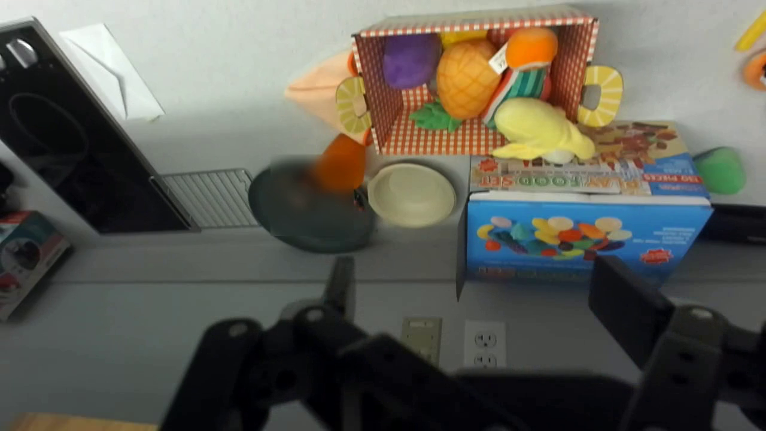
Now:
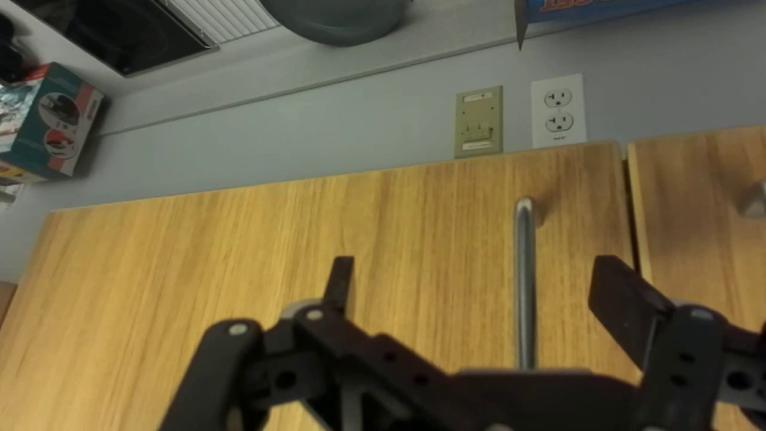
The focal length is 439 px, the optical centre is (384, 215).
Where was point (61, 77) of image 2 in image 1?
[36, 225]
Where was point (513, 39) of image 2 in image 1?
[453, 281]
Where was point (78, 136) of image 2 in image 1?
[29, 281]
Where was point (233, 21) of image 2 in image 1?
[221, 214]
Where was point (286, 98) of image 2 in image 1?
[251, 286]
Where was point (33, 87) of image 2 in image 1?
[5, 230]
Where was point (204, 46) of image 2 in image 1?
[187, 227]
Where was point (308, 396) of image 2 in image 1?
on the gripper
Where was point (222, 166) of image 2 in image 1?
[171, 341]
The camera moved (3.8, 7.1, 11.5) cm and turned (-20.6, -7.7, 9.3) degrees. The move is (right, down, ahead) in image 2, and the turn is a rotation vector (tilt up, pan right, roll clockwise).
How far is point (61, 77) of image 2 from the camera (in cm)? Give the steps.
In image 1: (36, 225)
Lens distortion: small
With the camera's turn undone = (36, 225) rotated by (20.6, 7.7, -9.3) degrees = (107, 119)
Disparity in x = 107 - 61 = 46 px
Pixels from centre = 107 - 384 = -277 px
Depth = (focal length * move right - pixels from centre * move ahead) / disparity = (439 * 3.8 - (-277) * 11.5) / 46 = (1668.2 - (-3185.5)) / 46 = 4853.7 / 46 = 105.5 cm
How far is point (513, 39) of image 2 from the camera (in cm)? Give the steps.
In image 1: (453, 281)
Lens distortion: small
With the camera's turn undone = (453, 281) rotated by (20.6, 7.7, -9.3) degrees = (514, 103)
Disparity in y = 103 - 39 = 64 px
Pixels from centre = 103 - 215 = -112 px
Depth = (focal length * move down - pixels from centre * move ahead) / disparity = (439 * 7.1 - (-112) * 11.5) / 64 = (3116.9 - (-1288)) / 64 = 4404.9 / 64 = 68.8 cm
